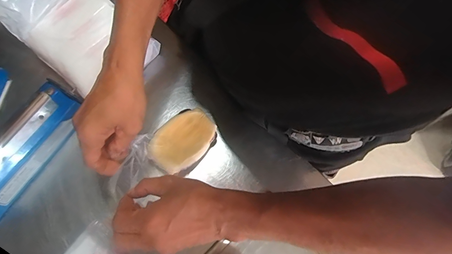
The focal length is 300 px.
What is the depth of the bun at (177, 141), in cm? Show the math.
Endpoints: (155, 164), (209, 117)
Real size ≈ 11.2 cm
Size in the image = √((209 − 155)² + (164 − 117)²) = 72 px
Distance from the camera = focal length × real size ÷ size in the image = 300 × 11.2 ÷ 72 = 46.7 cm
